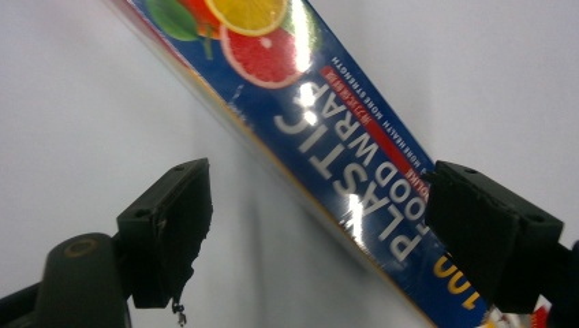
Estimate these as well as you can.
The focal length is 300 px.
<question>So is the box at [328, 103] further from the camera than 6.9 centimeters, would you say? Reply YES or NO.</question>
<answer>YES</answer>
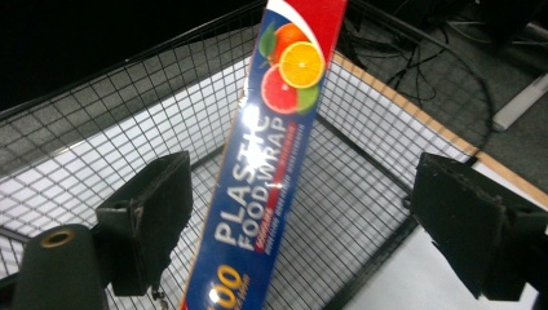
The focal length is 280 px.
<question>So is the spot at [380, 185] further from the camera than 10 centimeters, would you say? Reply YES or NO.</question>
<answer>YES</answer>
